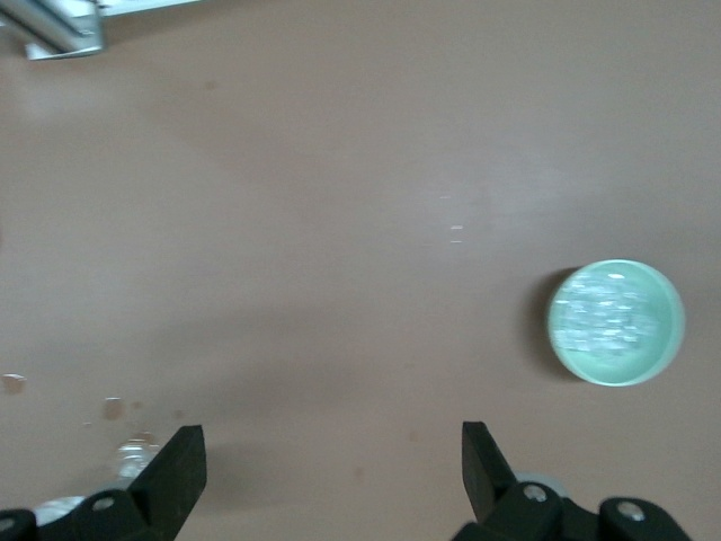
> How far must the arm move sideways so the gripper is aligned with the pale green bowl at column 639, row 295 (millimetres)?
321 to the right
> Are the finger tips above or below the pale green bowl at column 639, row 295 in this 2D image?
below
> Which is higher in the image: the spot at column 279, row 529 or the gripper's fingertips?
the gripper's fingertips
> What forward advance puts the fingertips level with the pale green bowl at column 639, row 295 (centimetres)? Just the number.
31.5
